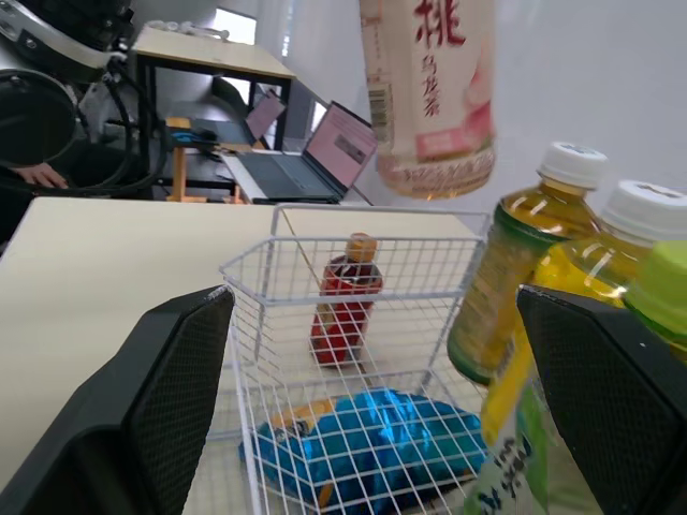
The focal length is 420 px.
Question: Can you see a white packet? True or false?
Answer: False

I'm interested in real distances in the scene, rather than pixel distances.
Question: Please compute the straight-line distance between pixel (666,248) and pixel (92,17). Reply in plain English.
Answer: About 33.3 centimeters apart.

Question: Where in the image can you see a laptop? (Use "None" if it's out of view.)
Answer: (322,155)

